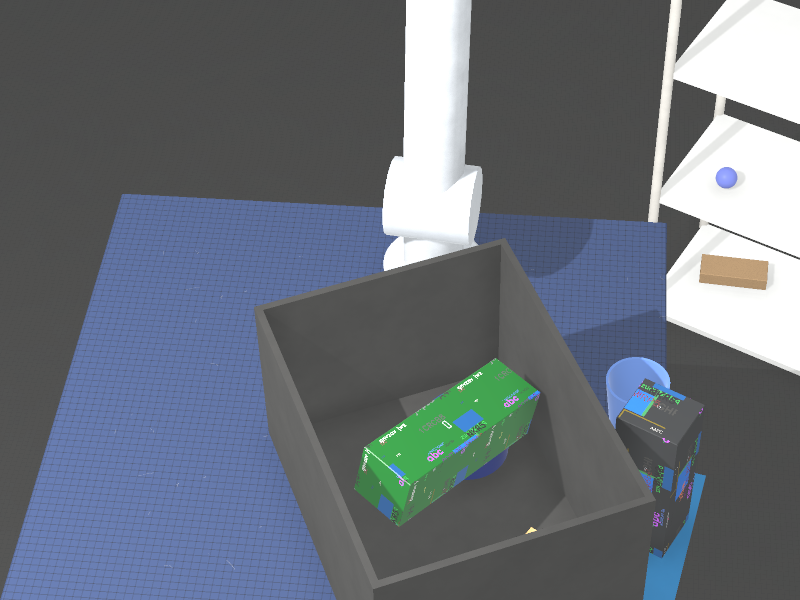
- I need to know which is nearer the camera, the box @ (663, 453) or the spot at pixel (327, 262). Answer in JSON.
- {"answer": "box @ (663, 453)"}
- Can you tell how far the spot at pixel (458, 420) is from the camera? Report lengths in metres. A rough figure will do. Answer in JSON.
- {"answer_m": 2.0}
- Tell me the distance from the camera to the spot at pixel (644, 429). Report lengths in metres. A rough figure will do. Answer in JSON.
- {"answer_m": 1.9}
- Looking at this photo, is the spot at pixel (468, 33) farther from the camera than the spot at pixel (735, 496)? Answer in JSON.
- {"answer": false}
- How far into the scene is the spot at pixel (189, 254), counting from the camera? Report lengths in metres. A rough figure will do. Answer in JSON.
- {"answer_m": 2.4}
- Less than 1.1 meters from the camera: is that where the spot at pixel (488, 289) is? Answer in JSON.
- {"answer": false}
